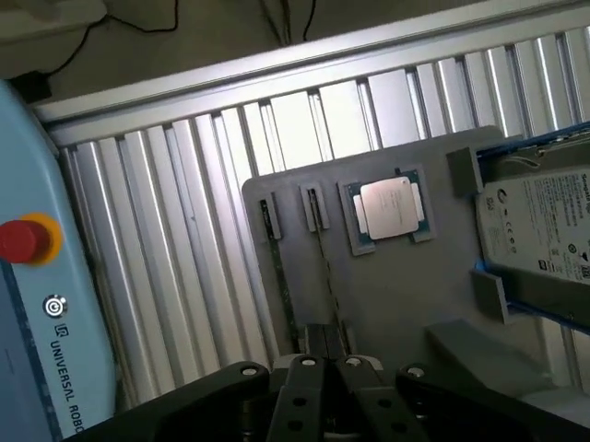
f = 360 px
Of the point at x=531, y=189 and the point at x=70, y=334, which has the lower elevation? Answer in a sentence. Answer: The one that's lower is the point at x=70, y=334.
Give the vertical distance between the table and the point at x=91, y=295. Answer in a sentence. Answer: Measured up from the table, the point at x=91, y=295 is at 37 mm.
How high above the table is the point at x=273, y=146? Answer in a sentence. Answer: The point at x=273, y=146 is 0 mm above the table.
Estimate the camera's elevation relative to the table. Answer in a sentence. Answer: The lens's height over the table is 293 mm.
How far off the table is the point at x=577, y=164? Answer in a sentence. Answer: Measured up from the table, the point at x=577, y=164 is at 119 mm.
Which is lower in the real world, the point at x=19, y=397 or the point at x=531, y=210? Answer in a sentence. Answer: The one that's lower is the point at x=19, y=397.
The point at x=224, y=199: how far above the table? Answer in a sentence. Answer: Relative to the table, the height of the point at x=224, y=199 is 0 mm.
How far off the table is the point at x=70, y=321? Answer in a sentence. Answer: The point at x=70, y=321 is 43 mm above the table.
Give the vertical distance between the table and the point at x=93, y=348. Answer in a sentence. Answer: The point at x=93, y=348 is 42 mm above the table.
